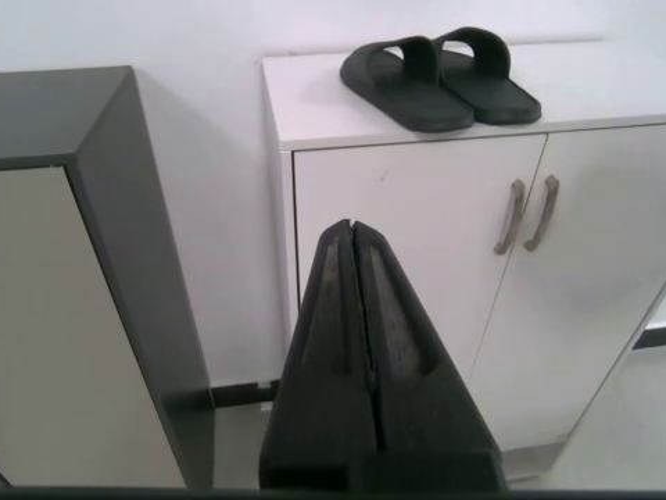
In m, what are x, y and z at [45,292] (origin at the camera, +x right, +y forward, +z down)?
(-0.307, 0.469, 0.045)

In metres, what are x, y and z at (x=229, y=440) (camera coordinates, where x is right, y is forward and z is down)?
(-0.229, 0.988, 0.423)

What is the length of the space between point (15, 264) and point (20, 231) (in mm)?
44

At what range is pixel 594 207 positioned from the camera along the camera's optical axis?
0.53 m

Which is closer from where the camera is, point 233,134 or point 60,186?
point 60,186

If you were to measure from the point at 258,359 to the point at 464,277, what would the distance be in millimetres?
673

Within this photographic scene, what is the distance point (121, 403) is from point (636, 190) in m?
0.69

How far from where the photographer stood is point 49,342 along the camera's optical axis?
1.686 feet

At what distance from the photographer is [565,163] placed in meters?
0.48

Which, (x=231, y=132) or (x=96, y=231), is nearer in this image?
(x=96, y=231)

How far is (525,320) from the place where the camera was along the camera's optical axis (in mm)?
659

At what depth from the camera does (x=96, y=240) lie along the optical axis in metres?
0.45

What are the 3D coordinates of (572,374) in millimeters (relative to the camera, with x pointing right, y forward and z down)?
(403, 773, 210)

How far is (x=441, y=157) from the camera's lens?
45.9cm

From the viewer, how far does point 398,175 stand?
18.26 inches

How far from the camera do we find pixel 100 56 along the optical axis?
0.63 meters

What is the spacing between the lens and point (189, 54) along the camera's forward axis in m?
0.64

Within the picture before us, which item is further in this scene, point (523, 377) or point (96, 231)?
point (523, 377)

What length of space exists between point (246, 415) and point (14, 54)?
2.653 ft

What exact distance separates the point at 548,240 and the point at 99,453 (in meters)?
0.69

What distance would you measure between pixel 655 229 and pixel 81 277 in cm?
67.3
